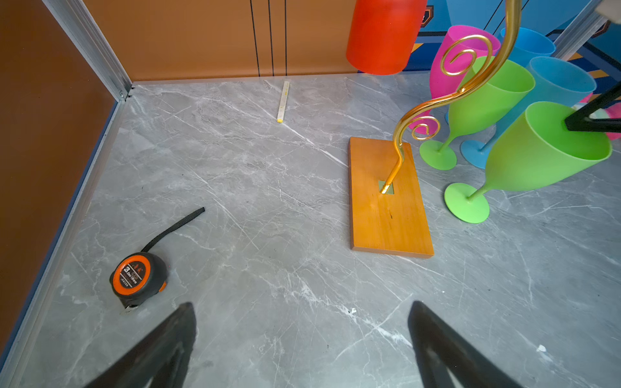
How much further from the camera does the spot at pixel x=449, y=220 appear to be than the tape measure located at x=137, y=275? Give it in centimetres.
Answer: The spot at pixel x=449, y=220 is 9.9cm farther back.
Guess how far the spot at pixel x=359, y=155 is from the lens. Give it in centimetres.
Answer: Around 41.1cm.
What's the depth to the spot at pixel x=157, y=29? Give it in centimetres.
Answer: 47.7cm or so.
What's the depth of the spot at pixel x=330, y=76 in this frame? Give it in centimetres.
Answer: It's about 57.3cm away.
Does the camera see the spot at pixel x=513, y=39 from a shorter distance than the spot at pixel x=528, y=249? (Y/N)
Answer: Y
how far away is the spot at pixel x=330, y=76 from the tape measure located at x=137, y=275
Give it in centimetres.
Answer: I get 55.9cm.
